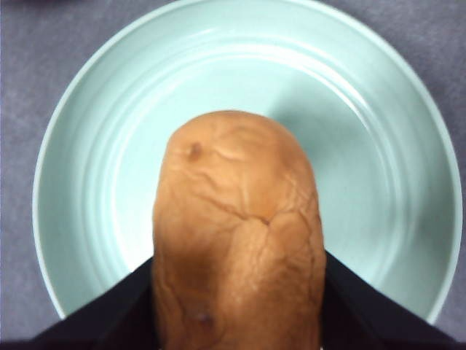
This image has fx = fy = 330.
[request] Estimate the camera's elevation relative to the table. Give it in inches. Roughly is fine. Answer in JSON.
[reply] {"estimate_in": 7}
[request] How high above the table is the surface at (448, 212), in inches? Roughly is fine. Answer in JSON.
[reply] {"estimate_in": 1}
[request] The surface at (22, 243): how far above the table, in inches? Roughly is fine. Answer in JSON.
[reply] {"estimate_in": 0}
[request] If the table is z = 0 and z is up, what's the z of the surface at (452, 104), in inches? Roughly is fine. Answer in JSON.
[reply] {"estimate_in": 0}
